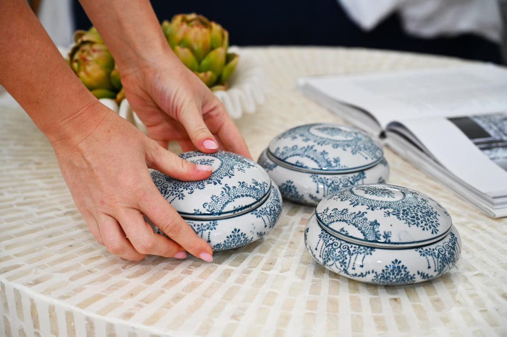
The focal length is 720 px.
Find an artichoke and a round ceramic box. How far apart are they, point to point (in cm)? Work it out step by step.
Artichoke: at (201, 48), depth ≈ 84.6 cm
Round ceramic box: at (383, 235), depth ≈ 54.7 cm
Gap in the image plane ≈ 25.0 cm
Depth gap = 84.6 - 54.7 = 29.9 cm
Straight-line distance = √(gap in the image plane² + depth gap²) = √(25.0² + 29.9²) = 39.0 cm
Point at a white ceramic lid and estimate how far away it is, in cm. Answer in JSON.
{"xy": [383, 216], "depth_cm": 55.7}
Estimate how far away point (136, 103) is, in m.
0.795
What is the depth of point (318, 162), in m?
0.677
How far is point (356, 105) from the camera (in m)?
0.942
